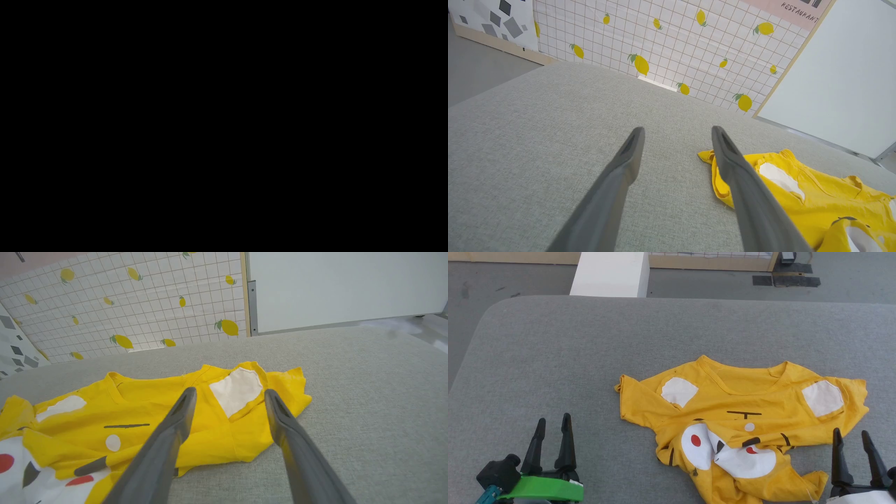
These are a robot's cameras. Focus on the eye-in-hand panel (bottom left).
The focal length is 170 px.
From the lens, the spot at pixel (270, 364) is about twenty-six centimetres away.
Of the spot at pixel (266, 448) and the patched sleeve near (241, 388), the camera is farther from the patched sleeve near (241, 388).
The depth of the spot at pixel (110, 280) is seventy-five centimetres.
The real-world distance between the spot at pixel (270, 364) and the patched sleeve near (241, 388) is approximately ten centimetres.
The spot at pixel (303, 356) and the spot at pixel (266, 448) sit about eighteen centimetres from each other.
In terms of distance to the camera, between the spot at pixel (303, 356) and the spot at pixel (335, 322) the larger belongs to the spot at pixel (335, 322).
